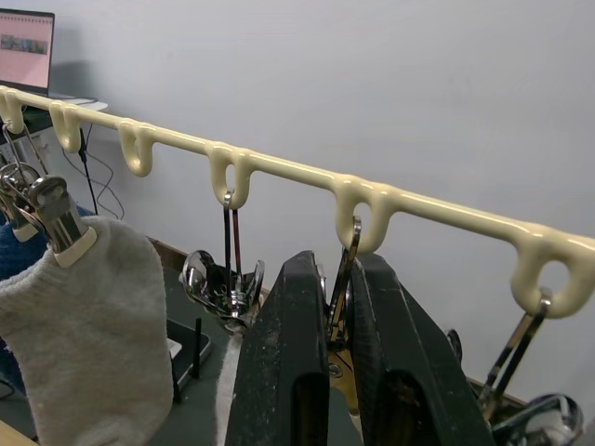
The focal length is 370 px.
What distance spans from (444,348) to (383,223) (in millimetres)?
36

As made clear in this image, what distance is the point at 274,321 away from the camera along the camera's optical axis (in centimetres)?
6.9

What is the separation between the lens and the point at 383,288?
77 millimetres

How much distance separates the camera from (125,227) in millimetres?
192

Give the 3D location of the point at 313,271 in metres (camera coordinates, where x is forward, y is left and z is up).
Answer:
(0.082, -0.003, -0.011)

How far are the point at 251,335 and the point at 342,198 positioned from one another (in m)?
0.045

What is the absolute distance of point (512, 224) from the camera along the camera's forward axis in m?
0.084

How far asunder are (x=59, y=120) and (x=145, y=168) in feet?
0.154

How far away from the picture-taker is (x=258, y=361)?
0.207ft

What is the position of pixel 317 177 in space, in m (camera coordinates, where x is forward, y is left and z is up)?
(0.102, -0.005, 0.013)

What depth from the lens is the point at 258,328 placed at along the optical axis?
0.229 ft

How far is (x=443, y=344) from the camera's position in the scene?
65 millimetres

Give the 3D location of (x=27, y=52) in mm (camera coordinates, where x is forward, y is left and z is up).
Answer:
(1024, 780, 488)

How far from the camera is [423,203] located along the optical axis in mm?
90

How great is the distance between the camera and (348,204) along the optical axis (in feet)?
0.318

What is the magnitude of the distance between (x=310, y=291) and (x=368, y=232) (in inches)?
1.06

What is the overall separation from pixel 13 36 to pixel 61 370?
1.267 meters
